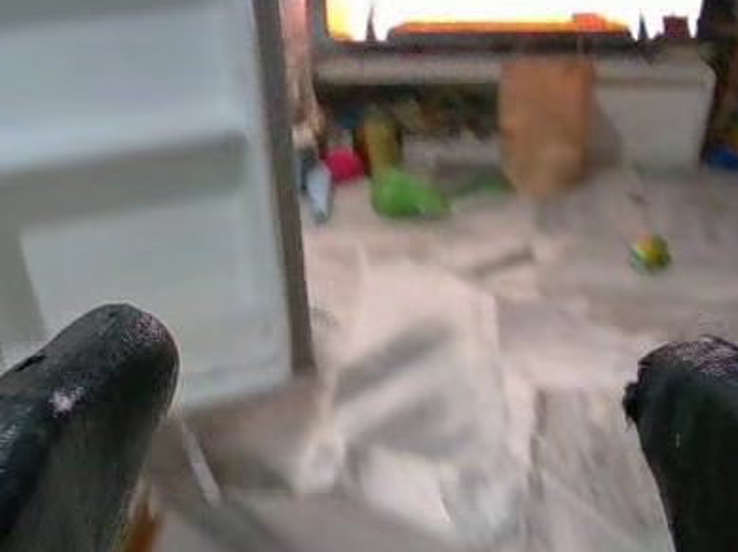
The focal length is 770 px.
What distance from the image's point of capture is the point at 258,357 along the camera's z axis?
0.987 metres

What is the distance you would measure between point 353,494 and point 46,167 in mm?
689

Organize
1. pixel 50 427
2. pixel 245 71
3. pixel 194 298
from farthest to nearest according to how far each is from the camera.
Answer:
1. pixel 194 298
2. pixel 245 71
3. pixel 50 427

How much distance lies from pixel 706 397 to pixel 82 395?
0.069 metres

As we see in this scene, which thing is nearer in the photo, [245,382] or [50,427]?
[50,427]

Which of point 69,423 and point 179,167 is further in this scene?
point 179,167

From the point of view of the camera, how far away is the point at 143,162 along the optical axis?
0.861 m

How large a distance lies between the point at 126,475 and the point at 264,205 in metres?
0.825

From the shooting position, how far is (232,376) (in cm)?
97.8

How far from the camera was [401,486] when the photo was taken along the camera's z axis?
1.221 m

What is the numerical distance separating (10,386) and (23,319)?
2.982 ft

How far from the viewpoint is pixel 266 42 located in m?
0.866

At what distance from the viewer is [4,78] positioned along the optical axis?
79.4 cm

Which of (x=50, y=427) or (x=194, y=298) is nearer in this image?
(x=50, y=427)

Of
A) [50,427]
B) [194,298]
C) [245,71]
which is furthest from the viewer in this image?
[194,298]

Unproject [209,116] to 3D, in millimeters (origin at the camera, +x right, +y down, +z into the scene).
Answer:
(-180, -178, 870)

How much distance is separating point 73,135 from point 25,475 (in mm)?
848

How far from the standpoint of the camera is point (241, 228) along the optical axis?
96.2 centimetres

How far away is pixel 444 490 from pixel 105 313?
1.163m

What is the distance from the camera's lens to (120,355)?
0.090 m

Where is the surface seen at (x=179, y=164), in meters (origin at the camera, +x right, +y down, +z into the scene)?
(-0.218, -0.127, 0.883)

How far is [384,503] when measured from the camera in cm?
119.1

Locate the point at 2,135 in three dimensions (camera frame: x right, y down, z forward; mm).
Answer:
(-391, -149, 814)
